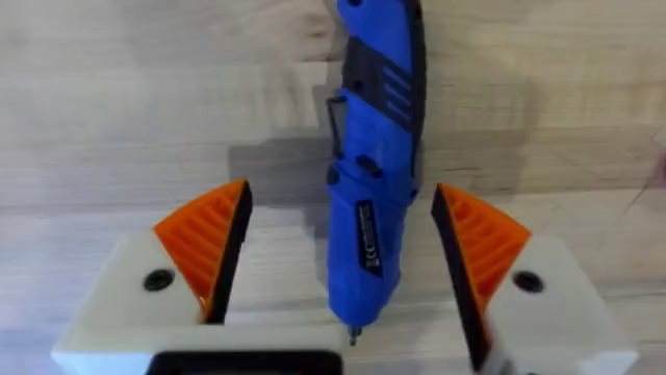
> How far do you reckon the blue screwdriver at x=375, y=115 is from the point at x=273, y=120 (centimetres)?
7.1cm
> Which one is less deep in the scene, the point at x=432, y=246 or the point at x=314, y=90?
the point at x=314, y=90
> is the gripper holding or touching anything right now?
no, it's empty
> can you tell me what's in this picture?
an open gripper with orange ridged pads is around a blue and black power tool lying on a light wood-look surface.
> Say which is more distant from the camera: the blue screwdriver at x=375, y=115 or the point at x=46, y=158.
the point at x=46, y=158
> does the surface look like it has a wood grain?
yes, it does
